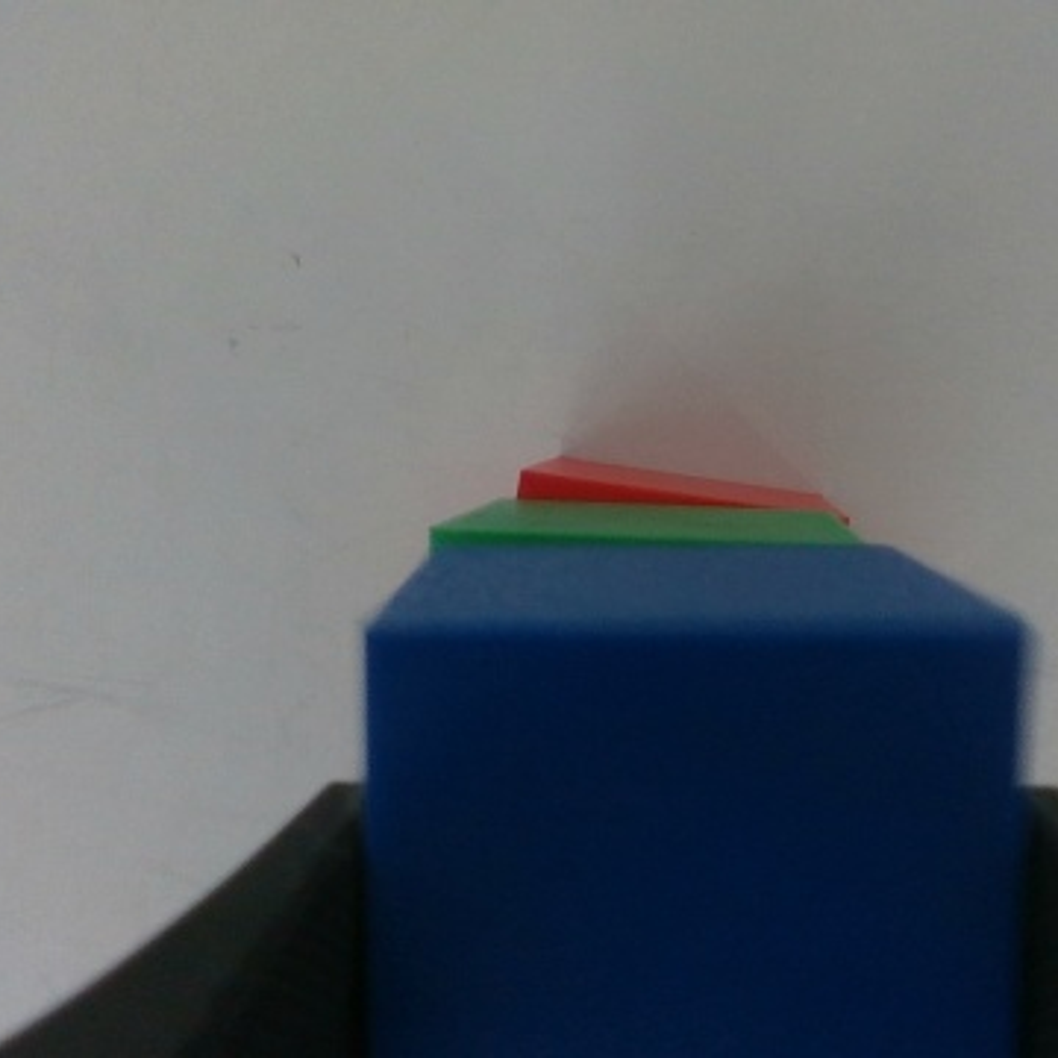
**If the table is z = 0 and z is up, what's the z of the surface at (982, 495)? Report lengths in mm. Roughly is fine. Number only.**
0

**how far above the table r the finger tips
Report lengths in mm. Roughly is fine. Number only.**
131

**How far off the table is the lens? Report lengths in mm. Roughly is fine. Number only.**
248

